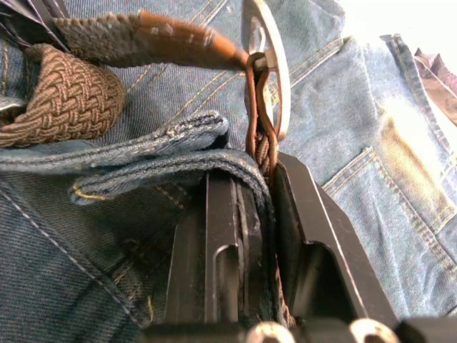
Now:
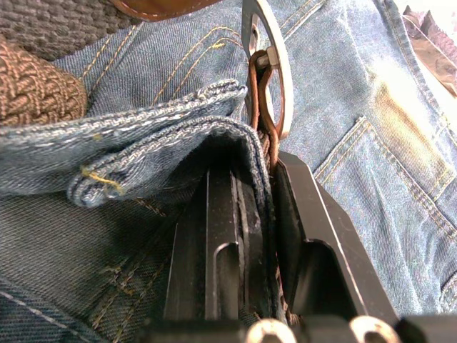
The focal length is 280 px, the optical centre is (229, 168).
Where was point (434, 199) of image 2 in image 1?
[435, 232]
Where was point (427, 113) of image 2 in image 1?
[437, 150]
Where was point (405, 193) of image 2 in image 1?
[407, 223]
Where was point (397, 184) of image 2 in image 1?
[399, 213]
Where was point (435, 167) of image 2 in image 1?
[436, 202]
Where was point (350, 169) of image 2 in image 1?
[352, 192]
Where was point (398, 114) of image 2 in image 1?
[402, 149]
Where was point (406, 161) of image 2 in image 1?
[409, 193]
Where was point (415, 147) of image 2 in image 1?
[420, 181]
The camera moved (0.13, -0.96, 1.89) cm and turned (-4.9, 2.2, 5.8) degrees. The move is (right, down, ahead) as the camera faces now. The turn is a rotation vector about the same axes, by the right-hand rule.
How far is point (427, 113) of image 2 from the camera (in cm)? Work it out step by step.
Match in image 1: (437, 150)
Lens distortion: small
With the camera's turn undone = (437, 150) rotated by (4.9, -2.2, -5.8) degrees = (419, 106)
Parallax in x = 419 - 427 = -8 px, too small to triangulate
Estimated depth ≈ 34.0 cm
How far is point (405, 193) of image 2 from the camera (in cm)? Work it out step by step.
Match in image 1: (407, 223)
Lens distortion: small
With the camera's turn undone = (407, 223) rotated by (4.9, -2.2, -5.8) degrees = (394, 181)
Parallax in y = 181 - 193 = -12 px
Pixels from centre = 181 - 168 = 13 px
Depth = (focal length × move down - pixels from centre × move ahead) / parallax = (280 × (-0.96) - 13 × 1.89) / (-12) = (-268.8 - 24.57) / (-12) = -293.37 / (-12) = 24.4 cm
